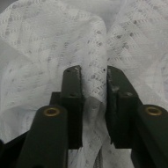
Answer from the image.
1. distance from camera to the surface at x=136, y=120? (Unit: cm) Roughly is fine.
Around 7cm
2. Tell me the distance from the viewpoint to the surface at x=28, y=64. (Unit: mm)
Around 156mm
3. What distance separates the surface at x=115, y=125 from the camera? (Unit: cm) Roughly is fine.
Around 8cm
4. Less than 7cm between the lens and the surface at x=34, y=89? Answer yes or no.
No
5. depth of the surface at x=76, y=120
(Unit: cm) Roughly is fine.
Around 8cm
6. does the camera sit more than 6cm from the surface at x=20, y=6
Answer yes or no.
Yes
